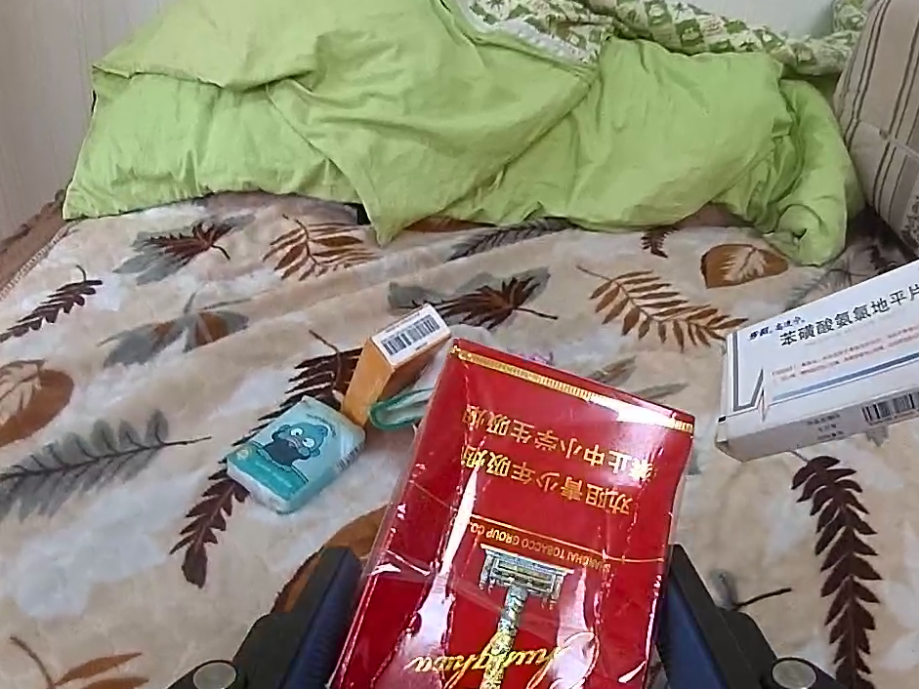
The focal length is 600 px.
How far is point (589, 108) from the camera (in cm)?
69.7
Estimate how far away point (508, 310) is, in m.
0.535
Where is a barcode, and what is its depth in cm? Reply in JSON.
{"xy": [401, 353], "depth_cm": 32.0}
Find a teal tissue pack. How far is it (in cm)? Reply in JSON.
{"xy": [293, 459], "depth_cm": 33.5}
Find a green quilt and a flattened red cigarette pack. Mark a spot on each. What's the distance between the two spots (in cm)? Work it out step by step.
Green quilt: at (460, 104), depth ≈ 62.7 cm
Flattened red cigarette pack: at (518, 493), depth ≈ 11.0 cm
Difference in the image plane ≈ 36.1 cm
Depth difference = 62.7 - 11.0 = 51.7 cm
Straight-line distance = √(difference in the image plane² + depth difference²) = √(36.1² + 51.7²) = 63.1 cm
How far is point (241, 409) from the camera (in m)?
0.392
